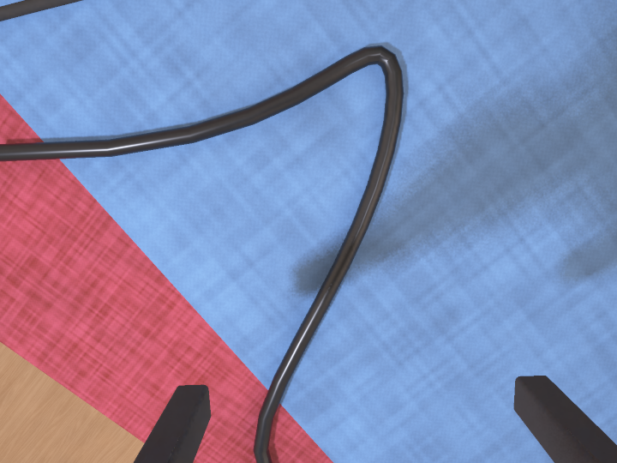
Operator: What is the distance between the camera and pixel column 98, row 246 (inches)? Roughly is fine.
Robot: Roughly 7 in.
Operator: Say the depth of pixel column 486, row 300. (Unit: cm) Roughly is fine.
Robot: Roughly 18 cm.
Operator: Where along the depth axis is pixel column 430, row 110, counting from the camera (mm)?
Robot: Roughly 164 mm.
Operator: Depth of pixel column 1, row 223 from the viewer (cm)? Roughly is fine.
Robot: Roughly 17 cm.
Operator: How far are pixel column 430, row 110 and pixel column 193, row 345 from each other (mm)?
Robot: Roughly 133 mm.
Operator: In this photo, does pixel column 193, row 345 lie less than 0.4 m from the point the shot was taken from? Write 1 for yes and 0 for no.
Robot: 1
